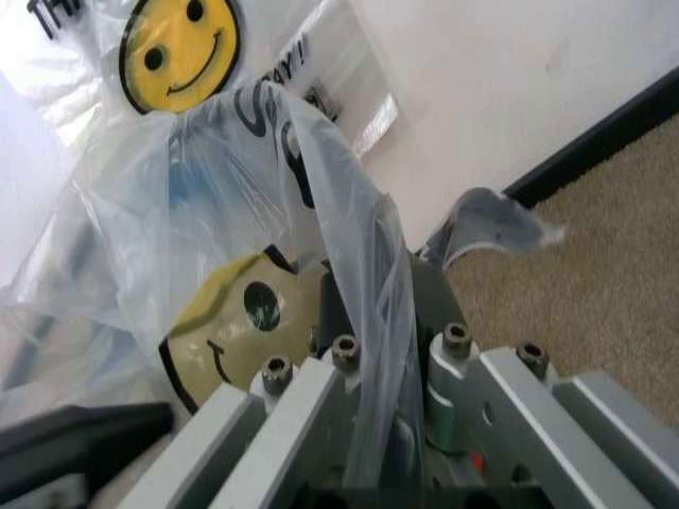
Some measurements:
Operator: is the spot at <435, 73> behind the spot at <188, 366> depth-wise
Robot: Yep
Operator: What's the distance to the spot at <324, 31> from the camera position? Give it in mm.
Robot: 344 mm
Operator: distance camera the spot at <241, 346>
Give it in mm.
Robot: 143 mm
